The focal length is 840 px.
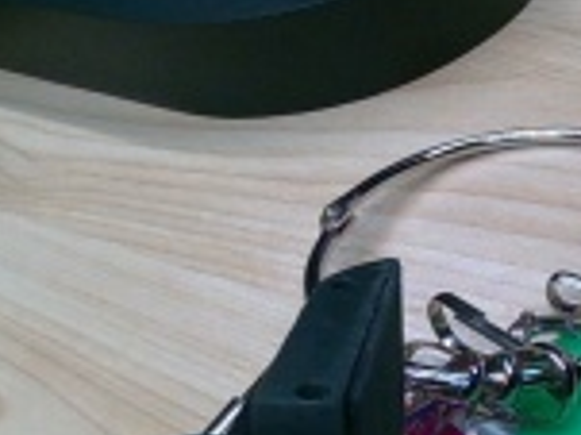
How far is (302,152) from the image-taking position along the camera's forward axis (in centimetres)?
22.3

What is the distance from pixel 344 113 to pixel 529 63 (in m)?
0.051

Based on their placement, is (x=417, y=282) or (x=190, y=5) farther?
(x=190, y=5)

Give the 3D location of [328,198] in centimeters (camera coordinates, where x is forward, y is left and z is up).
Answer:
(20.7, -1.0, 0.4)

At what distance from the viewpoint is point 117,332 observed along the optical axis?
19.7 cm

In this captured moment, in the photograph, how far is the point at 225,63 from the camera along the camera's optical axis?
0.228 meters

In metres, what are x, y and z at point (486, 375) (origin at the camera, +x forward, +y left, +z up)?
(0.128, -0.031, -0.025)

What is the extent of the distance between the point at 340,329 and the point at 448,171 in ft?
0.388

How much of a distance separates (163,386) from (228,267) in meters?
0.033

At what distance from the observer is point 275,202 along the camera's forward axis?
212 mm

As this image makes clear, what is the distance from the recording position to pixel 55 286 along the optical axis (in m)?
0.215

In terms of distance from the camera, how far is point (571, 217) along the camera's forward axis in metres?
0.176

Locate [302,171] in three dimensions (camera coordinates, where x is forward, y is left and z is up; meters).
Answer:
(0.217, -0.004, 0.011)

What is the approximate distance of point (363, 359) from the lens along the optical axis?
83mm

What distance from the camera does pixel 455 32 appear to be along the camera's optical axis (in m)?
0.226

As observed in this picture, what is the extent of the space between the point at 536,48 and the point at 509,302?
3.46 inches

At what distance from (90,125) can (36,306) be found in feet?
0.220

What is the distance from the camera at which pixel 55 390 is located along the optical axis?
0.625 ft

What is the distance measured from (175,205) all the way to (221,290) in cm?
3.5
